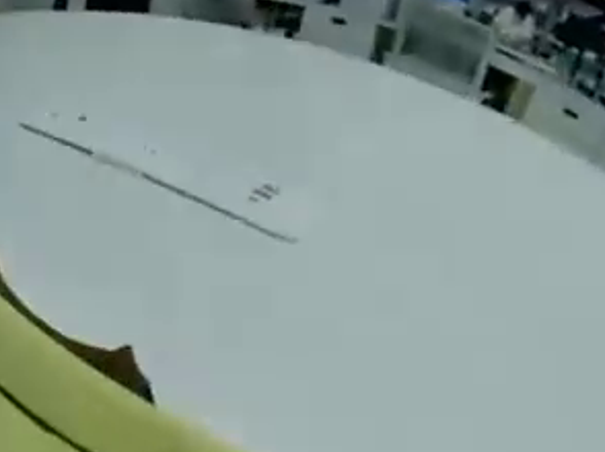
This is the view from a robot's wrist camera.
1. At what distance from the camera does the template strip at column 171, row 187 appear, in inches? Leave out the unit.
10.6
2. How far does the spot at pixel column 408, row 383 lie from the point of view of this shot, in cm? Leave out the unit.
17.4
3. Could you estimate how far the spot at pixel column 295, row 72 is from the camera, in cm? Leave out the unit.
58.4
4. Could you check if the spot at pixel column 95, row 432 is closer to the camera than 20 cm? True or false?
True
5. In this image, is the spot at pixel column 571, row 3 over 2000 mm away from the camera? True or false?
True
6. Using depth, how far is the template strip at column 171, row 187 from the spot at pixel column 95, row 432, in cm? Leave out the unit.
18.0
